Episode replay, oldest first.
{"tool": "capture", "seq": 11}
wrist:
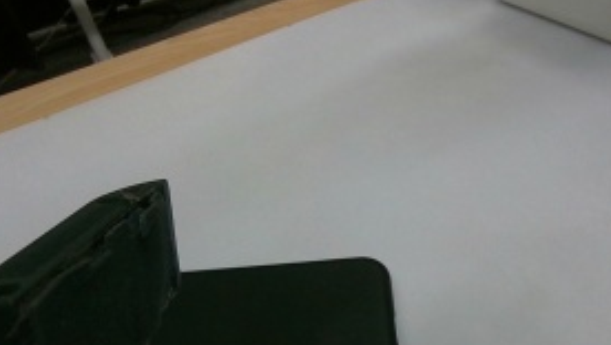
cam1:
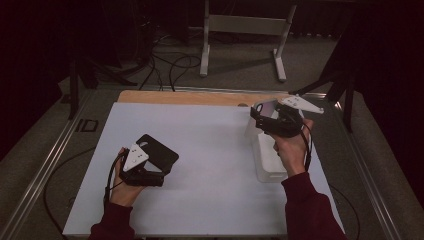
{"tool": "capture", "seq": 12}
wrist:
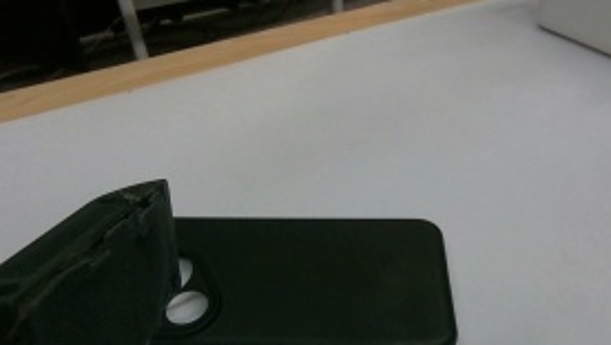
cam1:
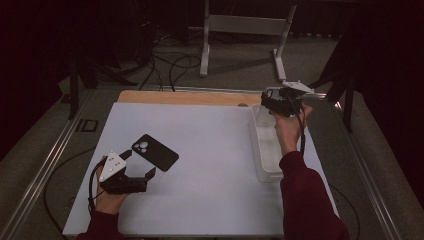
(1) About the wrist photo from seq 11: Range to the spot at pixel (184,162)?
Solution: 0.300m
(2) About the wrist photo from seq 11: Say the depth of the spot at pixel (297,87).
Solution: 0.348m
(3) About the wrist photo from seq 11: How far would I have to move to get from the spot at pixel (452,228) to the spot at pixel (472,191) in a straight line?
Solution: 0.030m
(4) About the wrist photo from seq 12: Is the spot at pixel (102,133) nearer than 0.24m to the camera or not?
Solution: no
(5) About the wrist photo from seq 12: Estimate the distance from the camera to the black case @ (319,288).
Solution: 0.214m
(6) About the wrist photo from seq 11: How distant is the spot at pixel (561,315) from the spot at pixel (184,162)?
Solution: 0.221m
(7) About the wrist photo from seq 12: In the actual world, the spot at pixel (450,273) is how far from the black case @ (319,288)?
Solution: 0.065m
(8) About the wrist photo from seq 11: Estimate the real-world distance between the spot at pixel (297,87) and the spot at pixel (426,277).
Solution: 0.182m
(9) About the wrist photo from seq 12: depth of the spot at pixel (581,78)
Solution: 0.366m
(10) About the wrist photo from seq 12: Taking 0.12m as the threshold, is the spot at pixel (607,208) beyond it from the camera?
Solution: yes
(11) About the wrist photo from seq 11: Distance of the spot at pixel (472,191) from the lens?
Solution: 0.251m
